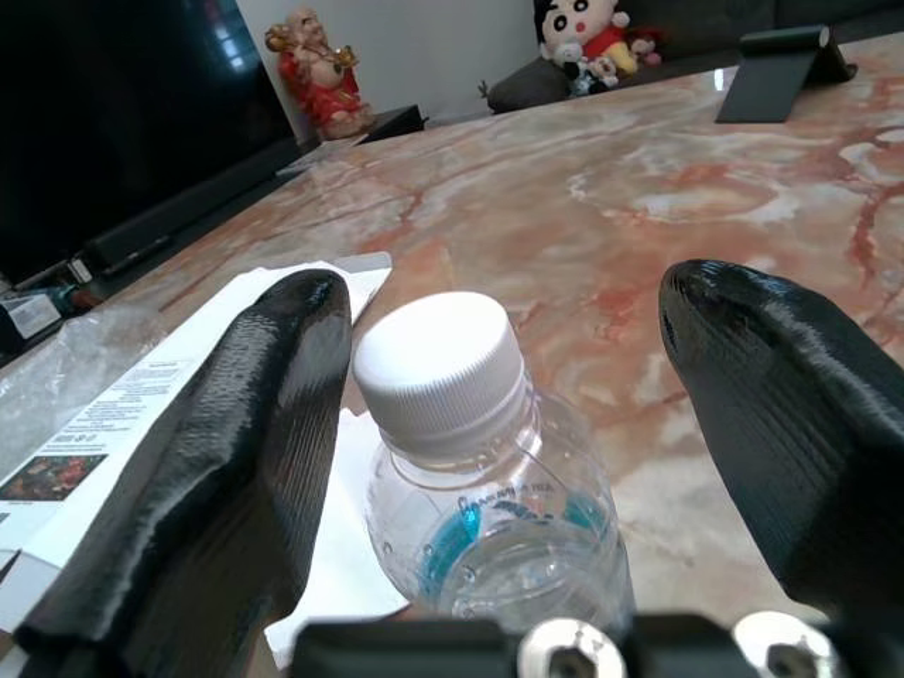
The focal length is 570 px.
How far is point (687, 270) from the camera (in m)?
0.092
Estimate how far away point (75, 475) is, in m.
0.262
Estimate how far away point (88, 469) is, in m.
0.264
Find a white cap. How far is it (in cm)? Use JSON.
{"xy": [441, 377], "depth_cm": 8.6}
